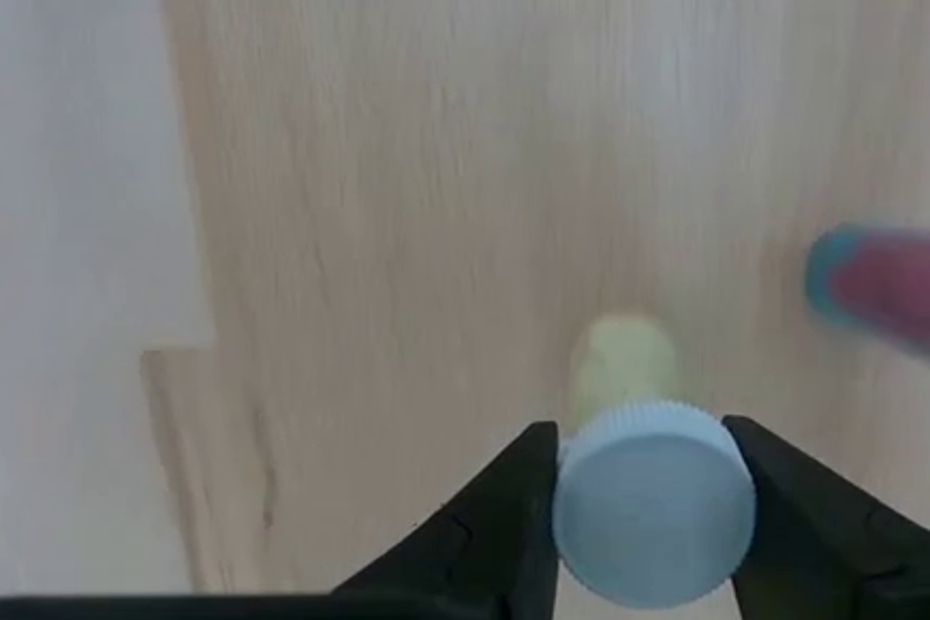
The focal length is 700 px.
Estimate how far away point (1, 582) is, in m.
0.188
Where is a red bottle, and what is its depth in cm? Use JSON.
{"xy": [896, 283], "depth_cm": 11.9}
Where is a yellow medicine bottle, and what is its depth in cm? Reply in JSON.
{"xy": [623, 351], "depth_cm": 14.2}
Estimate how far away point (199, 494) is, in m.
0.189
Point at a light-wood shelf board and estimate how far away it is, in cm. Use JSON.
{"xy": [405, 180], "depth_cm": 13.6}
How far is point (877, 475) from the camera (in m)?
0.160
